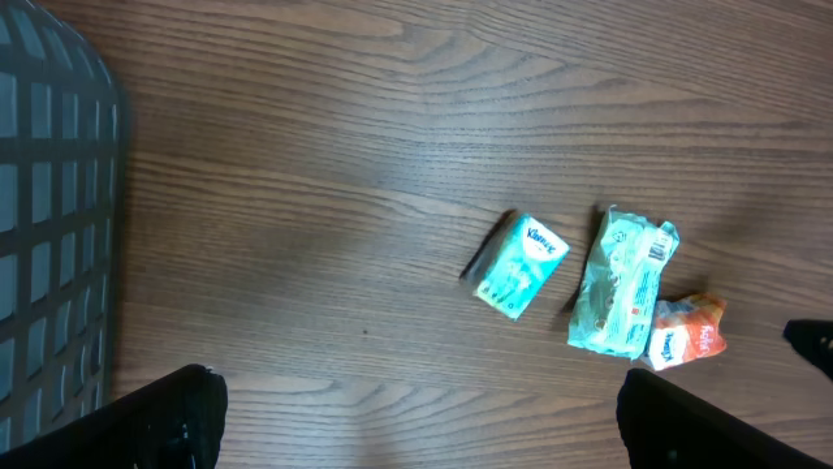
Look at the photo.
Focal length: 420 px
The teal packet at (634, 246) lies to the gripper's right.
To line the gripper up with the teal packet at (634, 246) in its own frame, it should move 0.18 meters to the right and 0.09 meters down.
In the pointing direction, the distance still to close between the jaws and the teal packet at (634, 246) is 0.23 meters.
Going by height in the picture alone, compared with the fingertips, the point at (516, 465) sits lower.
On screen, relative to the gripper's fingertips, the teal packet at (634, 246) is higher.
